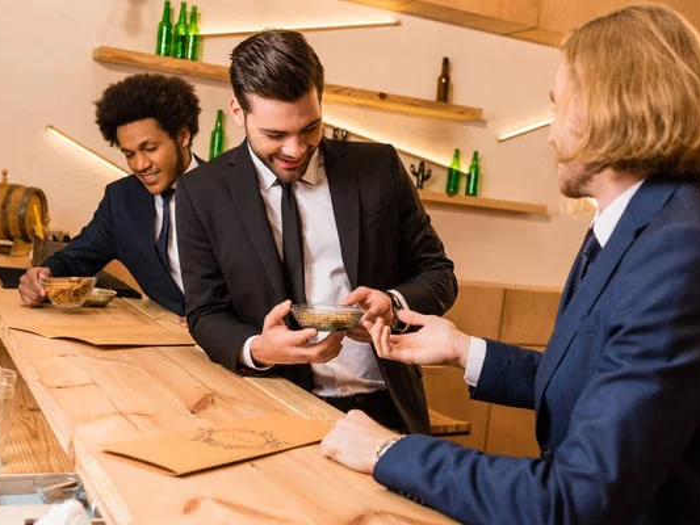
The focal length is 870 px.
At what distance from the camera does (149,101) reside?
336 cm

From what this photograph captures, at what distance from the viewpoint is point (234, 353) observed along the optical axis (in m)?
2.13

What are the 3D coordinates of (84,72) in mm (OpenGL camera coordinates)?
(-1357, 970, -4458)

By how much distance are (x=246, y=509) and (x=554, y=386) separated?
0.54m

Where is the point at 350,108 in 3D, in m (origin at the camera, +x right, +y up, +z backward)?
(0.00, 0.90, -5.12)

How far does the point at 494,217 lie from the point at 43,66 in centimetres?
286

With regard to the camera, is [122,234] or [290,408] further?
[122,234]

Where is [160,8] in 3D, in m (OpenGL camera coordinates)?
(-0.99, 1.34, -4.59)

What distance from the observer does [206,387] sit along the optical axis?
195 cm

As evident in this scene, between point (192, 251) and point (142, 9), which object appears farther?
point (142, 9)

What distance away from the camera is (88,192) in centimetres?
456

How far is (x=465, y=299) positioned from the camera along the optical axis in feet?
16.8

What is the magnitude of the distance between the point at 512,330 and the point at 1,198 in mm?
3002

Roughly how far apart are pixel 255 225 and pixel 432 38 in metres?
3.29

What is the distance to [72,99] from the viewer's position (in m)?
4.46

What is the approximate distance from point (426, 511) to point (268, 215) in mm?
1279

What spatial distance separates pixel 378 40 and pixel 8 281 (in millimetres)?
2716

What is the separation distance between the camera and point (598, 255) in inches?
55.7

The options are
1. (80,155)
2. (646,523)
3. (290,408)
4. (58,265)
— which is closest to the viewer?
(646,523)

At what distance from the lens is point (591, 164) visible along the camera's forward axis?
4.66 ft

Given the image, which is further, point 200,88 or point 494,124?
point 494,124

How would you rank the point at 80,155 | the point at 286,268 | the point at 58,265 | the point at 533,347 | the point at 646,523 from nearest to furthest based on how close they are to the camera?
the point at 646,523, the point at 286,268, the point at 58,265, the point at 80,155, the point at 533,347

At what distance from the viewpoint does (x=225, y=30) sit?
185 inches
